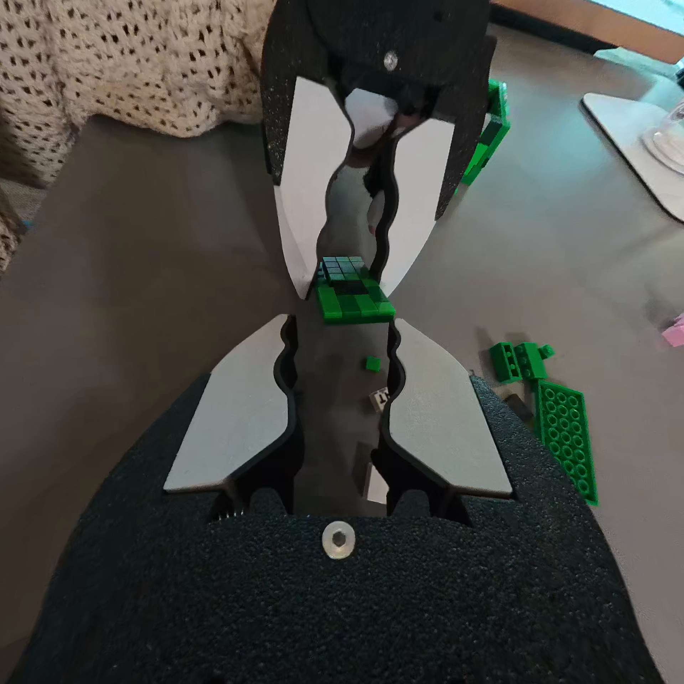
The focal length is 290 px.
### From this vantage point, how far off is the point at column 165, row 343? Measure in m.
0.148m.

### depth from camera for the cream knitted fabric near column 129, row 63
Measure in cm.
18.5cm.

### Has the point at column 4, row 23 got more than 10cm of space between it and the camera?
Yes.

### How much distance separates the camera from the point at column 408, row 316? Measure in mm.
186mm.

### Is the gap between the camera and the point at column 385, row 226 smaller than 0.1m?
No.

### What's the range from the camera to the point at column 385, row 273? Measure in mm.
150mm.

